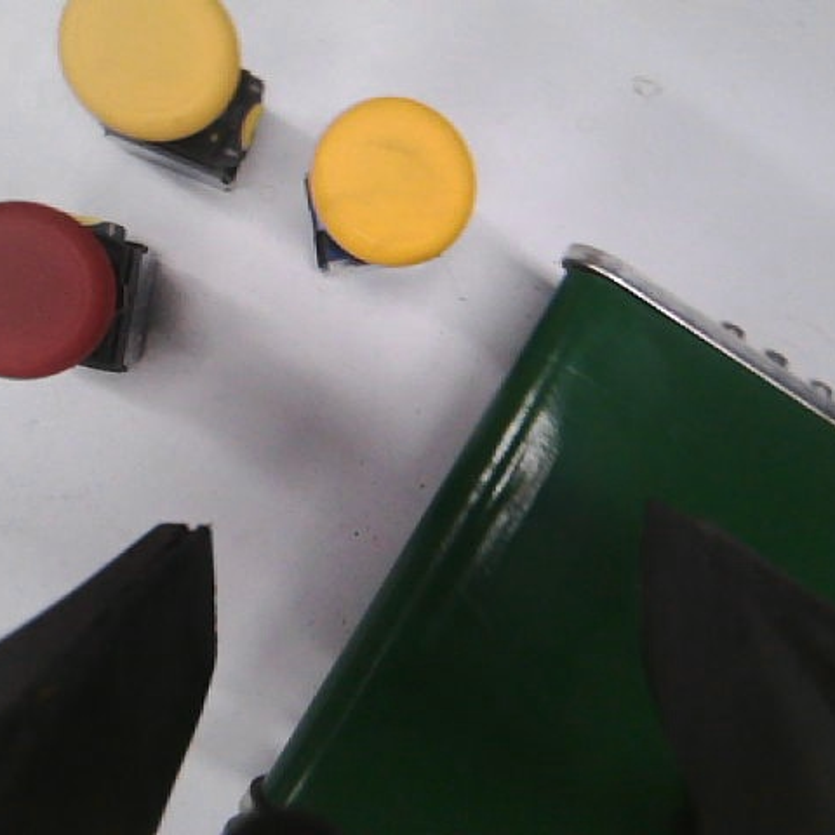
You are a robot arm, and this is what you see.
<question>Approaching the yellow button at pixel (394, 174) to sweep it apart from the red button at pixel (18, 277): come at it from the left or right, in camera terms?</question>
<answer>Left</answer>
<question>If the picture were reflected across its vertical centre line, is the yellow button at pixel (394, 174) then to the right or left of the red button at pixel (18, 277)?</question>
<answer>Left</answer>
